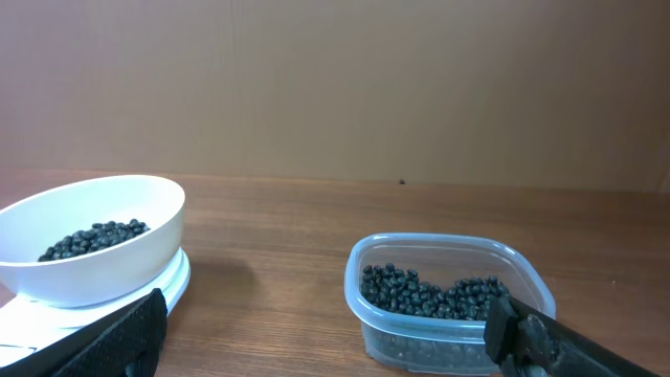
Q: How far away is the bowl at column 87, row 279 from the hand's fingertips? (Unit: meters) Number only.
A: 0.26
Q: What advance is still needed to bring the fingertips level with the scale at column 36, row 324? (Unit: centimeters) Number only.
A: 14
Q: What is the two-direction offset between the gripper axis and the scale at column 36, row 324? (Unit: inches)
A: left by 10; down by 6
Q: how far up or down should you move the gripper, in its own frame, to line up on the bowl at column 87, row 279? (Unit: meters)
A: down by 0.11
